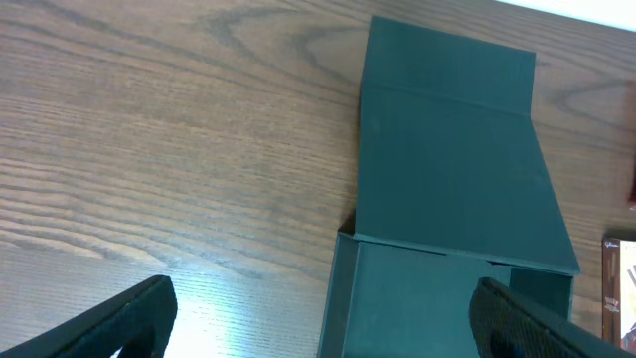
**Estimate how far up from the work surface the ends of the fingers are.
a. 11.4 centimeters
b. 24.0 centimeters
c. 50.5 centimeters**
b.

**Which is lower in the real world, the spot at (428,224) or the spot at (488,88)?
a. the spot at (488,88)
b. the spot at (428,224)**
a.

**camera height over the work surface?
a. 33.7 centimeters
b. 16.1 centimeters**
a.

